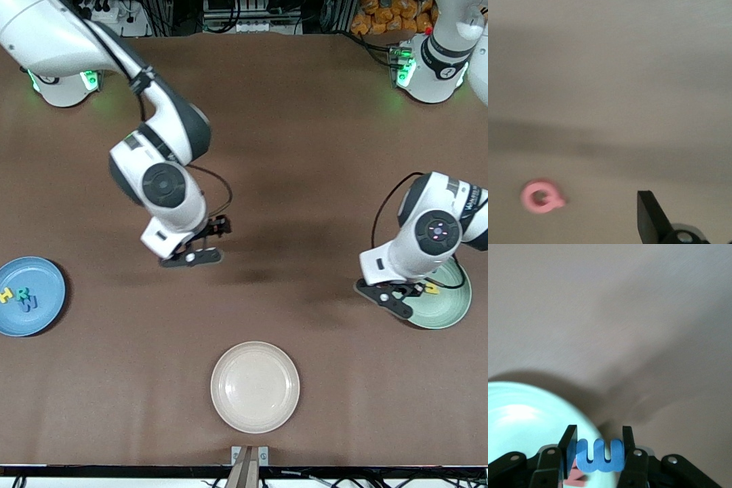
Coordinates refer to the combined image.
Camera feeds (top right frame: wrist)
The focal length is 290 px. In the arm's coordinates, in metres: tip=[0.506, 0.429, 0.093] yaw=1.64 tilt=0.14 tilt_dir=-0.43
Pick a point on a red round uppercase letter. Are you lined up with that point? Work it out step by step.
Red round uppercase letter: pixel (540, 197)
Where the gripper would land: (567, 133)
Error right in the image ≈ -0.025 m
Error up in the image ≈ -0.063 m
Image right, in the arm's axes = (cos(yaw), sin(yaw)) = (cos(1.64), sin(1.64)) = (-0.069, 0.998)
Image up, in the arm's axes = (-sin(yaw), cos(yaw)) = (-0.998, -0.069)
Move = error right × image right + error up × image up = -0.025 × (-0.069, 0.998) + (-0.063) × (-0.998, -0.069) = (0.065, -0.021) m
New position = tip + move = (0.506, 0.429) + (0.065, -0.021) = (0.571, 0.408) m
Length of the move = √(0.065² + (-0.021)²) = 0.068 m
Lined up (within 0.02 m)? 0.068 ≥ 0.02, so no
